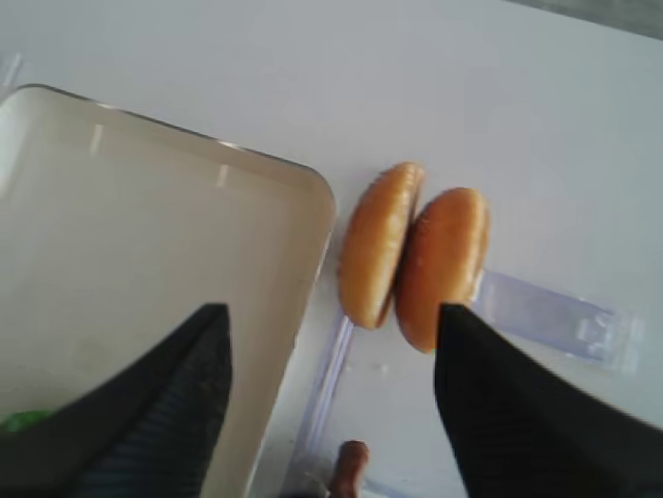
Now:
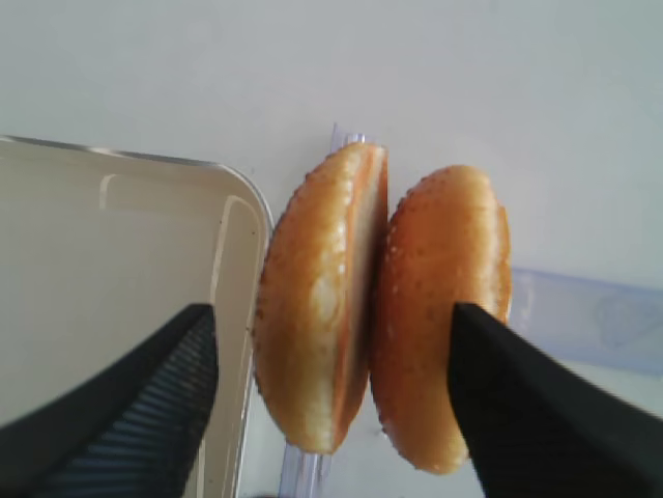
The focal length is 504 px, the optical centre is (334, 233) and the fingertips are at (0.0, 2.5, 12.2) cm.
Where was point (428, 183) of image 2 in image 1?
[443, 196]
